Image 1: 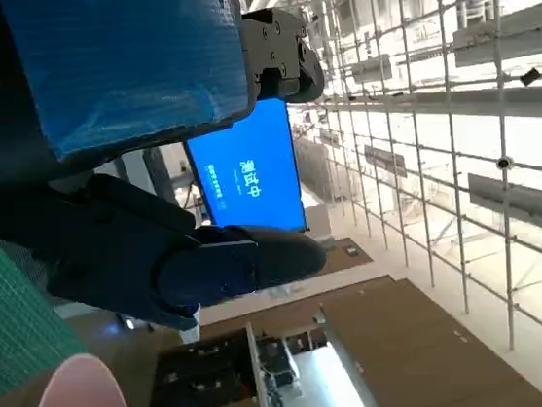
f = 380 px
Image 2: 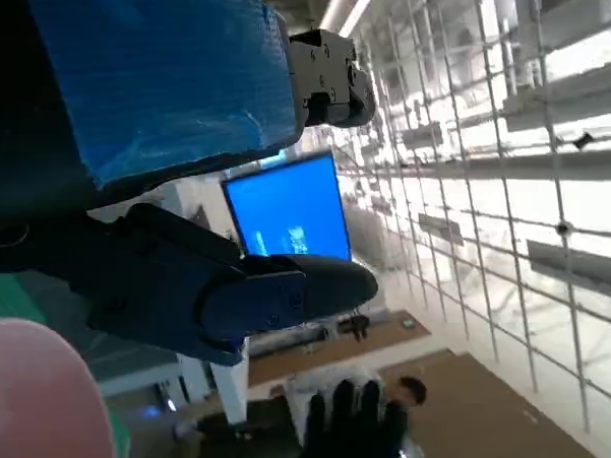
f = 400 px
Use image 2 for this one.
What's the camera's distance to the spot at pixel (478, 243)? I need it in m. 3.82 m
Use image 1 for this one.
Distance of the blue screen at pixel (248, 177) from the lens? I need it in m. 1.24 m
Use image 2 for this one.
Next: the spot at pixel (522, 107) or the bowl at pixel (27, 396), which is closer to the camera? the bowl at pixel (27, 396)
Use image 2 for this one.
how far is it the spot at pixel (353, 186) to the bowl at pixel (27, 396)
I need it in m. 5.37 m
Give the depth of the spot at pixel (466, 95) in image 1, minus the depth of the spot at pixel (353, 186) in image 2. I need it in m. -2.56 m
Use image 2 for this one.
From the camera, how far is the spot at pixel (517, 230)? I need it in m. 3.26 m
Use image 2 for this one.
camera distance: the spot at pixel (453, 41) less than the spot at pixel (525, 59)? no
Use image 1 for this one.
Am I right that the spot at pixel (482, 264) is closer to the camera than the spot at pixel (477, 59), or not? no
